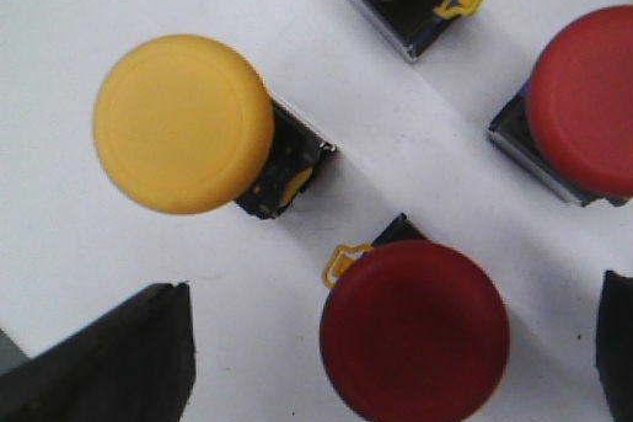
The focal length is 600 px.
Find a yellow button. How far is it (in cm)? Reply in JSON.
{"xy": [184, 110], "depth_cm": 12.5}
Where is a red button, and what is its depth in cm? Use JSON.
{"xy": [413, 331], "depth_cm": 12.1}
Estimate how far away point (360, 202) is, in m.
0.20
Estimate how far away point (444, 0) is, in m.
0.16
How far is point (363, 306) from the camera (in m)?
0.12
